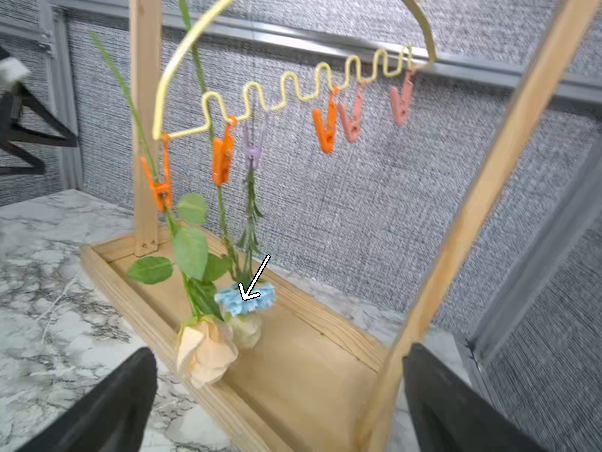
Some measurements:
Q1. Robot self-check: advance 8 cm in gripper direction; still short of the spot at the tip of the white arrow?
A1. yes

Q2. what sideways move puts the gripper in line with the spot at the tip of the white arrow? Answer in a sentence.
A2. The arm's lateral step to align the jaws with the spot at the tip of the white arrow is 5 cm to the left.

